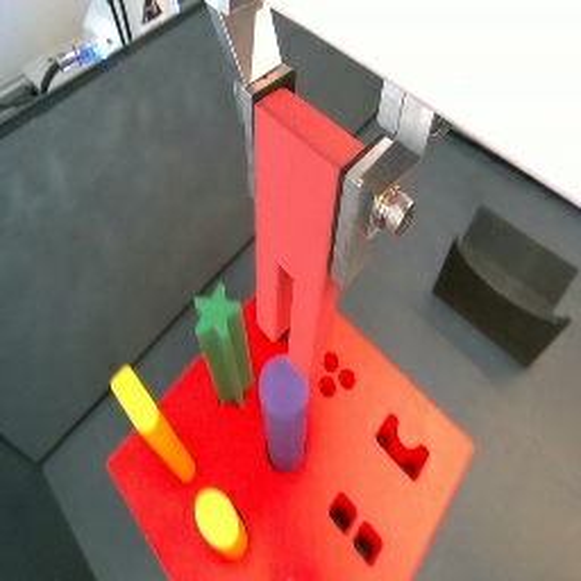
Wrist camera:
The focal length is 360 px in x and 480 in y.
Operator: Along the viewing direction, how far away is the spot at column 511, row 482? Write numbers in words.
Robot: thirteen inches
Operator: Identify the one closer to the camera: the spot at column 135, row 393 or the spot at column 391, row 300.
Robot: the spot at column 135, row 393
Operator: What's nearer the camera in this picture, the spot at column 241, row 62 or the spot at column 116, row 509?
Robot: the spot at column 241, row 62
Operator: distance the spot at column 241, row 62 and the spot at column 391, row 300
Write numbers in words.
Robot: fourteen inches
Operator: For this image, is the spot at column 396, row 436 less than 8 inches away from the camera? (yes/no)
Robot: no
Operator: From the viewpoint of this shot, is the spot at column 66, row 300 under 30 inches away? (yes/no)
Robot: yes
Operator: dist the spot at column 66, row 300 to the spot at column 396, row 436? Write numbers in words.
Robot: thirteen inches
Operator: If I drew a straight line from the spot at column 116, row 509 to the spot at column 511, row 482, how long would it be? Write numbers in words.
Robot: fifteen inches
